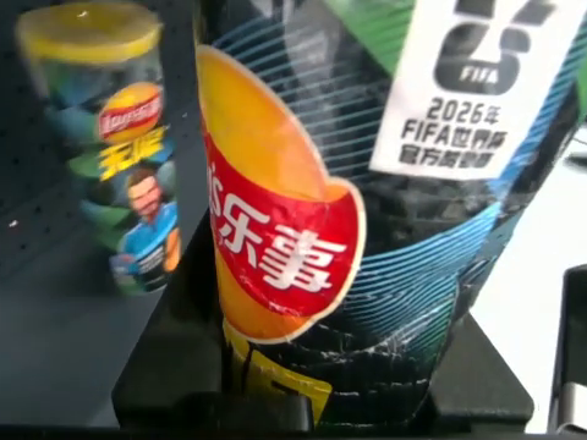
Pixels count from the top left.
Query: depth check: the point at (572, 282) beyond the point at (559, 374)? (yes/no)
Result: yes
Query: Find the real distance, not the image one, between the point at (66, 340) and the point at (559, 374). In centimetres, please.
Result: approx. 48.5 centimeters
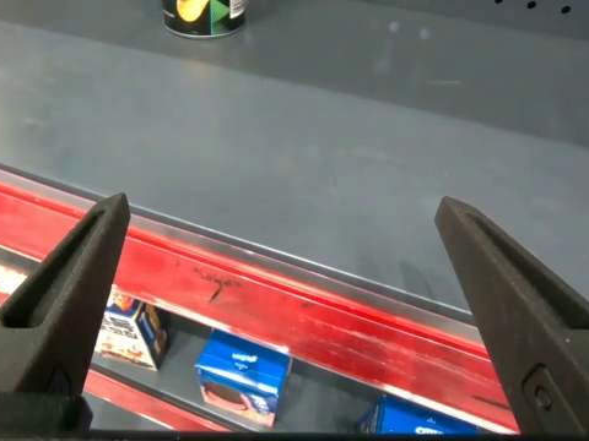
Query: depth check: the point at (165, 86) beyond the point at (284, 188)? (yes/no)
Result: yes
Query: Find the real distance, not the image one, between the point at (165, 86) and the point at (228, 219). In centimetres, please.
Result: approx. 11.4 centimeters
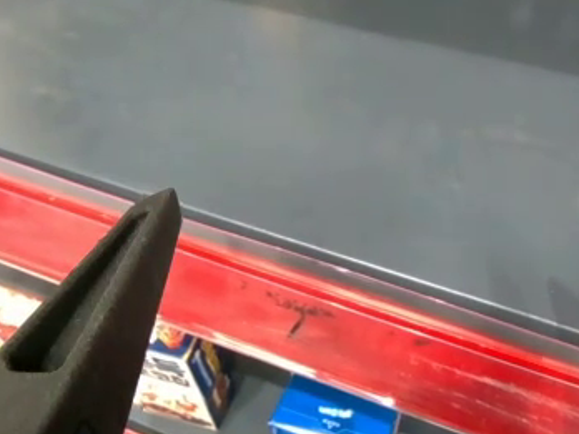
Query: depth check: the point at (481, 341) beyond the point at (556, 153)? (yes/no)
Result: no
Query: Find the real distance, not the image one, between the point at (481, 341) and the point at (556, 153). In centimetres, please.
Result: approx. 8.6 centimeters
